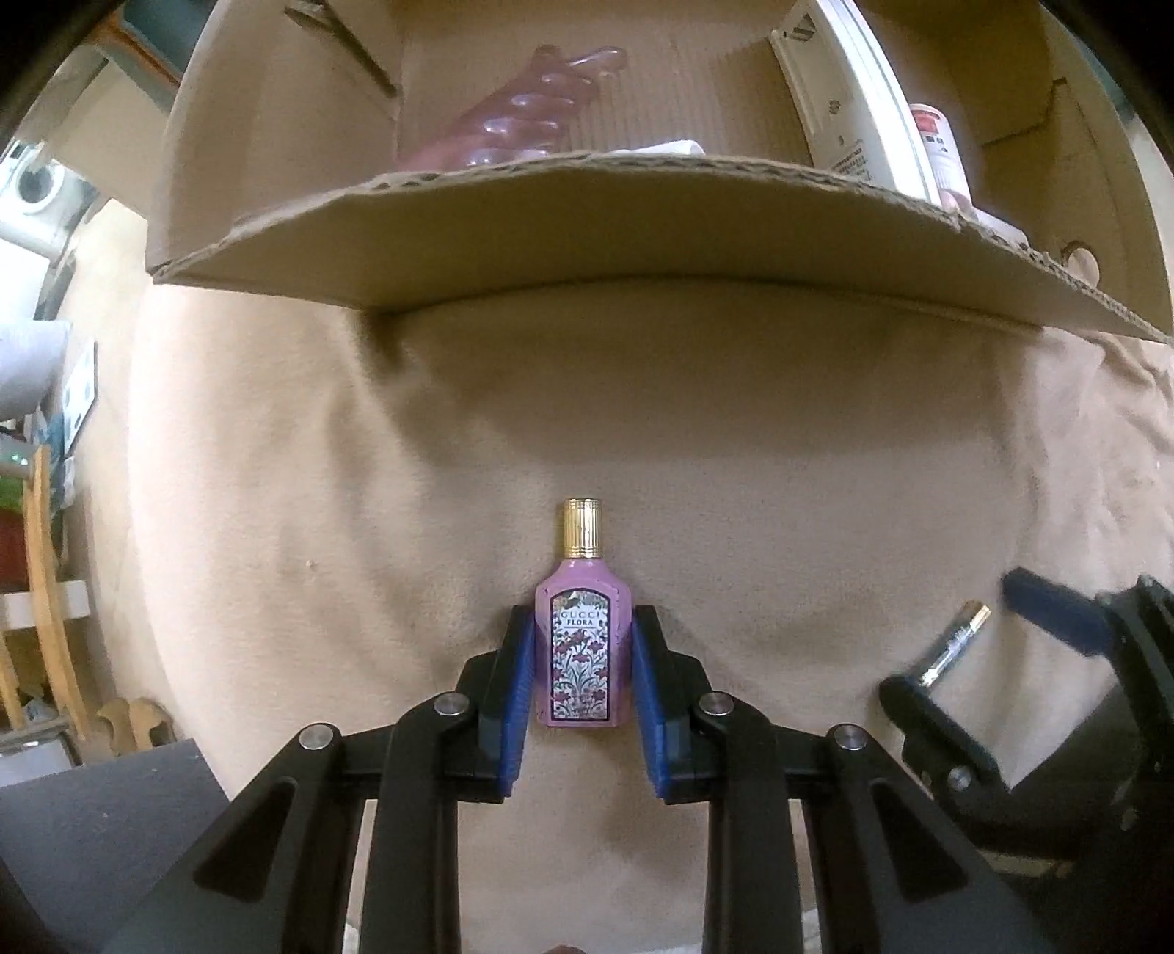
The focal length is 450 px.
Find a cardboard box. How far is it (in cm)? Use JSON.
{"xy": [279, 194], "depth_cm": 11.8}
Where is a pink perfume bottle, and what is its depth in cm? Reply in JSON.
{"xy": [585, 604], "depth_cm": 10.6}
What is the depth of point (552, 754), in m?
0.115
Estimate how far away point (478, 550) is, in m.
0.118
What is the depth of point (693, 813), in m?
0.113
